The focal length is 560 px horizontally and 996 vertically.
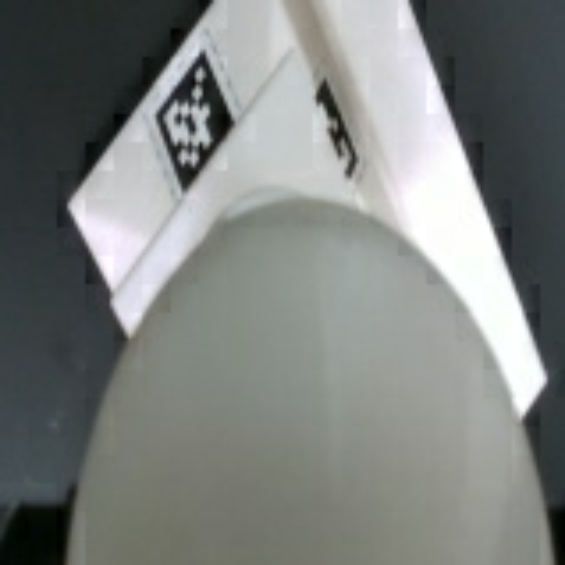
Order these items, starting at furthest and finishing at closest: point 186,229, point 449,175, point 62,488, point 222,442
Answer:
point 62,488 > point 449,175 > point 186,229 > point 222,442

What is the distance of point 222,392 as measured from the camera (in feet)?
0.22

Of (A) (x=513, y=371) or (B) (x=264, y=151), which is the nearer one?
(B) (x=264, y=151)

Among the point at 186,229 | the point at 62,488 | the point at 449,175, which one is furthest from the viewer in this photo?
the point at 62,488

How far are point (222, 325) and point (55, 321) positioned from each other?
146 millimetres

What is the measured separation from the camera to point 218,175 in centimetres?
13.7

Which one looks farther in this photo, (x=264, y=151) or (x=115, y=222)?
(x=115, y=222)

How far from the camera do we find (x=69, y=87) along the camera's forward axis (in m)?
0.18

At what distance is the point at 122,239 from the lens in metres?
0.18

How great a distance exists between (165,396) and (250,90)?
0.389 feet

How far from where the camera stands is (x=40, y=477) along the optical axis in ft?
0.67

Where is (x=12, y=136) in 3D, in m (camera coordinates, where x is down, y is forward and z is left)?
(-0.027, 0.184, 0.090)

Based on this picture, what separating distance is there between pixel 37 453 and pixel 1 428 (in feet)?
0.04

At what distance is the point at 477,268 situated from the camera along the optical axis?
18.3 cm

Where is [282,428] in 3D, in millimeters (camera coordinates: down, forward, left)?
(10, 67, 0)

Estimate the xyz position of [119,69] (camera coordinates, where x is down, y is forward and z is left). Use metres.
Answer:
(-0.040, 0.186, 0.055)

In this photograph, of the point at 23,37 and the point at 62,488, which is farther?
the point at 62,488

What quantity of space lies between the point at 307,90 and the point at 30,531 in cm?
8.6

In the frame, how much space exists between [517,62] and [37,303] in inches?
7.04

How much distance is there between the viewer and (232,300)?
0.07 meters

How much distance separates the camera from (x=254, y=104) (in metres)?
0.14

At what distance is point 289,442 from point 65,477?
0.16m

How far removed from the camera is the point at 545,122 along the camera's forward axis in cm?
21.3
